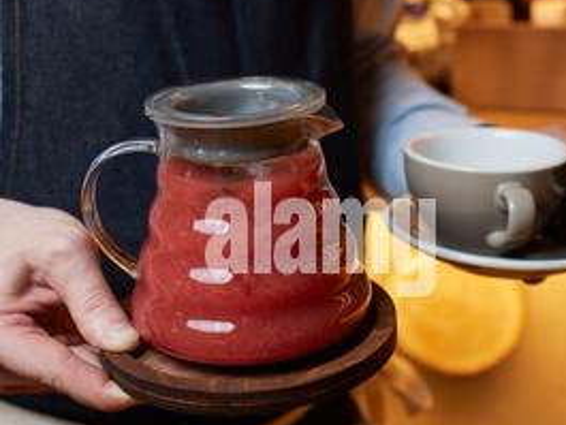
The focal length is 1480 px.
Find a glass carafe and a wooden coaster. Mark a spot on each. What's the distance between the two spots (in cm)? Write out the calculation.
Glass carafe: pixel (240, 227), depth ≈ 73.4 cm
Wooden coaster: pixel (259, 381), depth ≈ 73.1 cm
Gap in the image plane ≈ 7.7 cm
Depth gap = 73.4 − 73.1 = 0.3 cm
Total distance = √(gap in the image plane² + depth gap²) = √(7.7² + 0.3²) = 7.7 cm
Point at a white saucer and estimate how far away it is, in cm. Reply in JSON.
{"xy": [505, 263], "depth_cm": 88.9}
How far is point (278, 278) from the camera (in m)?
0.739
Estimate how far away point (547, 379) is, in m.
1.327
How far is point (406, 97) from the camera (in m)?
1.107
